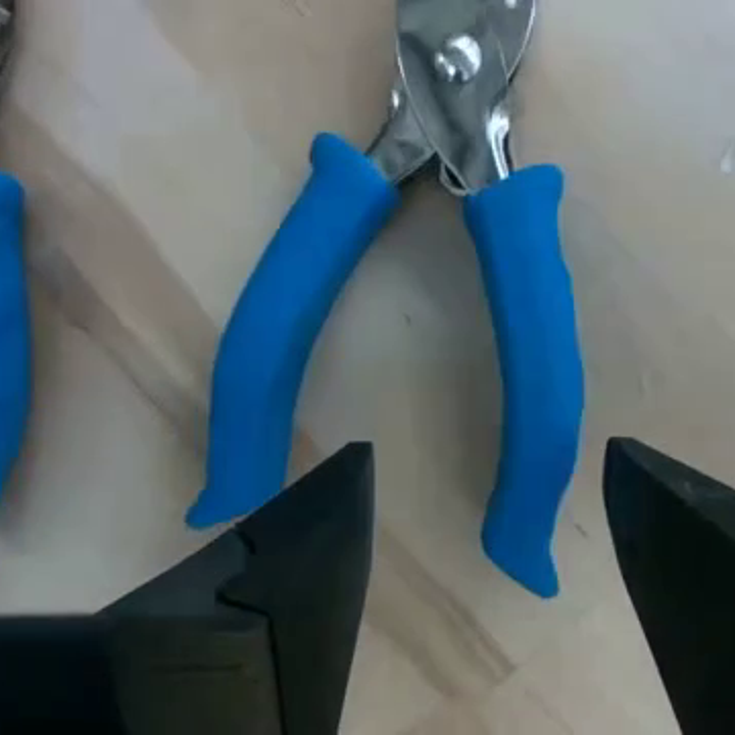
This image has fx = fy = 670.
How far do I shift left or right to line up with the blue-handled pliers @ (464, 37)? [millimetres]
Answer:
Left 6 mm.
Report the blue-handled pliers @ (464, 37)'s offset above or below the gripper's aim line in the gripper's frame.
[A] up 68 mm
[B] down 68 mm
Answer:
A
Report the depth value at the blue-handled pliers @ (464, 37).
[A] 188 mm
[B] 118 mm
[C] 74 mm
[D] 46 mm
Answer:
B
